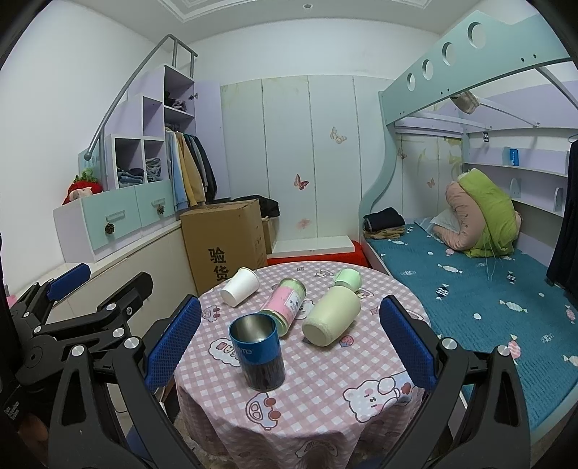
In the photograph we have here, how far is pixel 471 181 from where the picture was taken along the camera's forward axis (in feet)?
3.792

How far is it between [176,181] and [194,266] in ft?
1.875

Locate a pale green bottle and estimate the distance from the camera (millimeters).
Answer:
(334, 314), 355 millimeters

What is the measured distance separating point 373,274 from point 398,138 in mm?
1570

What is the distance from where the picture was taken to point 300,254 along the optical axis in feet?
5.336

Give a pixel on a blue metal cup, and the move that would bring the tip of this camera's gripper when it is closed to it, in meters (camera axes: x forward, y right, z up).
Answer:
(257, 352), offset (0.119, -0.039, -0.110)

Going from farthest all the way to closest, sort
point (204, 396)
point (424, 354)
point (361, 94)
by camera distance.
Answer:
point (361, 94), point (204, 396), point (424, 354)

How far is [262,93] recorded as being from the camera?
1.612 metres

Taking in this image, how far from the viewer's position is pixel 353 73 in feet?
4.955

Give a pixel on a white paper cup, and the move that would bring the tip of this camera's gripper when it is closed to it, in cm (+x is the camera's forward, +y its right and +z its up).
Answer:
(240, 287), offset (38.5, -11.5, -8.9)

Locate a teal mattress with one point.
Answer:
(488,289)

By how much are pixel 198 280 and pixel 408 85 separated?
1.857m

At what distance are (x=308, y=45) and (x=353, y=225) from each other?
1.711 meters

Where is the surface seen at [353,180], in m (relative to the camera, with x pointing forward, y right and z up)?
(1.785, 0.546, 0.457)

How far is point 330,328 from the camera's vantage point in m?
0.338

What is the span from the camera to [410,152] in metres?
1.651

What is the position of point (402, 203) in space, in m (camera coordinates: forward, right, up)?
(1.792, 1.012, 0.278)

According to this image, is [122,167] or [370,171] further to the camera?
[370,171]

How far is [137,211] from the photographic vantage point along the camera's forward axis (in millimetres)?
988

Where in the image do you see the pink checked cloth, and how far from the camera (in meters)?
(325,379), 0.287 meters

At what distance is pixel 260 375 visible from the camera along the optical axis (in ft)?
0.859

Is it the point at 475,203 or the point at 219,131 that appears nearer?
the point at 475,203
